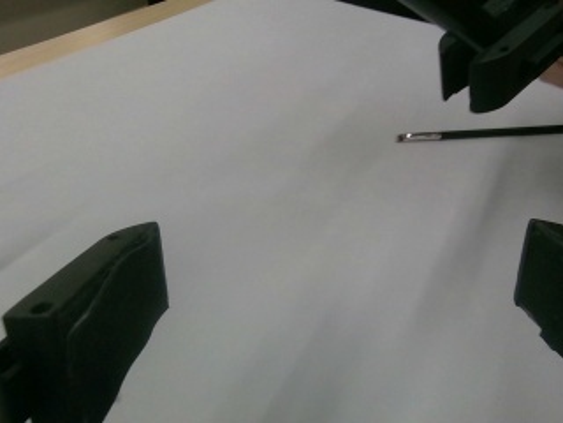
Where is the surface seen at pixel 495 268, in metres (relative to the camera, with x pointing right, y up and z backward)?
(0.123, -0.033, -0.212)

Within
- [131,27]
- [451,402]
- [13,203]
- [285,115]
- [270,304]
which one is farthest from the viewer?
[131,27]

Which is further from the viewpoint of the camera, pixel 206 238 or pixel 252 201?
pixel 252 201

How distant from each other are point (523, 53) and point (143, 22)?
49.6 cm

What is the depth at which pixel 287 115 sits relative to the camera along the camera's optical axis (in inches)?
12.56

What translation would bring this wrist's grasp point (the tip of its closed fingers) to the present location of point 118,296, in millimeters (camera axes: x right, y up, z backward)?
(-47, -9, 39)

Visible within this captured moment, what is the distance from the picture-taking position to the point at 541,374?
17.0 cm

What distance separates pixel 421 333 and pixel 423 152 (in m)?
0.152

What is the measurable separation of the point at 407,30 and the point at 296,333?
1.328ft

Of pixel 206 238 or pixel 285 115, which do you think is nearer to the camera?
pixel 206 238

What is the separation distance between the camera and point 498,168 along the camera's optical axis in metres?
0.273

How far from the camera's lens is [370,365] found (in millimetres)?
174

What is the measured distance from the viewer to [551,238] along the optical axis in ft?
0.249

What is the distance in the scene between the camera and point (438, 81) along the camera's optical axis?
14.30 inches

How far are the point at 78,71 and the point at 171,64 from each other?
0.279 feet

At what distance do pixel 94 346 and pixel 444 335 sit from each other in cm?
16.7

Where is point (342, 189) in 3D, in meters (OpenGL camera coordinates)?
(0.041, 0.015, -0.257)

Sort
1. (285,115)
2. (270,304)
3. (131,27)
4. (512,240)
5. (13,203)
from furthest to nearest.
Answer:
(131,27) > (285,115) > (13,203) > (512,240) > (270,304)

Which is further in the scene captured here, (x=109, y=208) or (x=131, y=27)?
(x=131, y=27)

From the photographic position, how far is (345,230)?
0.232 meters

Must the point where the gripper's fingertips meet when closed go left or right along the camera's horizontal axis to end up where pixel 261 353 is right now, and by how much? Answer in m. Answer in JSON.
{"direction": "left", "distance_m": 0.025}

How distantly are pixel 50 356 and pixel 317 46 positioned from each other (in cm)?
41.4

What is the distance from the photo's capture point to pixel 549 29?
0.130 meters

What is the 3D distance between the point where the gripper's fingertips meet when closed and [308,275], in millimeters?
100

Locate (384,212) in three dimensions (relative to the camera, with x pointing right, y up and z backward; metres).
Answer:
(0.066, -0.001, -0.242)

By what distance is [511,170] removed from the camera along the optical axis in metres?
0.272

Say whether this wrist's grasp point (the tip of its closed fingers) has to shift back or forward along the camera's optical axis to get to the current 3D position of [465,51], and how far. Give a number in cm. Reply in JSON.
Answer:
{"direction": "forward", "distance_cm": 2.8}
